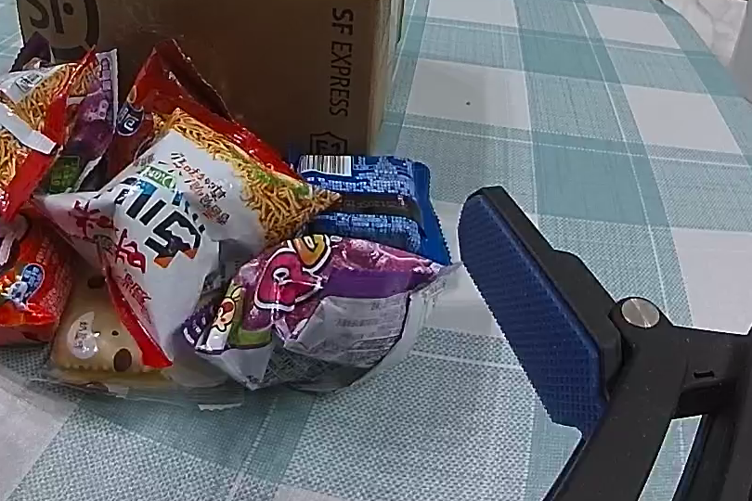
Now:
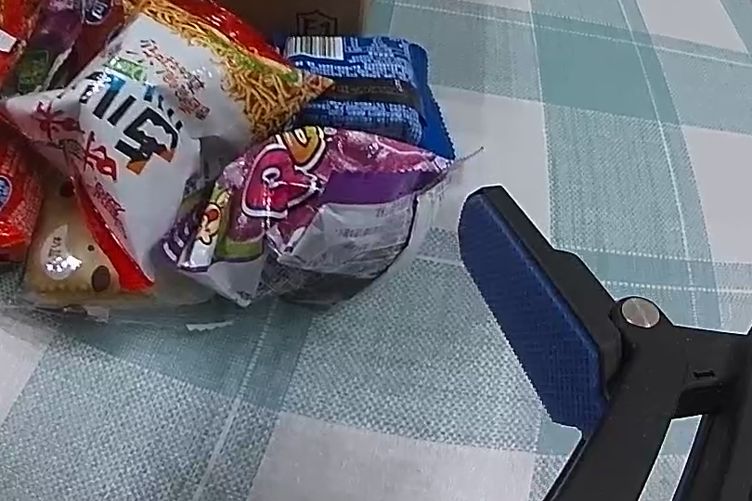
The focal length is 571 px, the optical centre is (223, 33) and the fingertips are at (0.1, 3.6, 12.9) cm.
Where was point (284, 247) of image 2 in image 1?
[290, 335]
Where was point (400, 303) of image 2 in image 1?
[395, 393]
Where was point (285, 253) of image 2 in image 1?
[291, 340]
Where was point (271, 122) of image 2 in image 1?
[283, 229]
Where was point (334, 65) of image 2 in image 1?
[342, 181]
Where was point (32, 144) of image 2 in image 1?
[67, 238]
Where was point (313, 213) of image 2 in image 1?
[316, 306]
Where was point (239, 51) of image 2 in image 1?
[257, 166]
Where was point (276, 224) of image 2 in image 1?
[284, 316]
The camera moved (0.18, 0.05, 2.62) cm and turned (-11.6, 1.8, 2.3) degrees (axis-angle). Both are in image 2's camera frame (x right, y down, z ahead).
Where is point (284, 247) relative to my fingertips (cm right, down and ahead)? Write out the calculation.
Same point in image 1: (290, 335)
Lens distortion: too large to triangulate
Depth by eye ≈ 14.7 cm
Right of the camera ≈ 1.6 cm
Down from the camera ≈ 5.8 cm
From the fingertips = (right, down, depth) − fingertips = (1.6, 5.8, 14.7) − (0.1, 3.6, 12.9) = (1.5, 2.2, 1.8) cm
Between the fingers? no
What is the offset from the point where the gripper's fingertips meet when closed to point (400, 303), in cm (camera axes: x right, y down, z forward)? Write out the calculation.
Same point in image 1: (395, 393)
Lens distortion: too large to triangulate
Depth by eye ≈ 17.5 cm
Right of the camera ≈ 6.1 cm
Down from the camera ≈ 9.4 cm
From the fingertips = (right, down, depth) − fingertips = (6.1, 9.4, 17.5) − (0.1, 3.6, 12.9) = (6.0, 5.8, 4.6) cm
Between the fingers? no
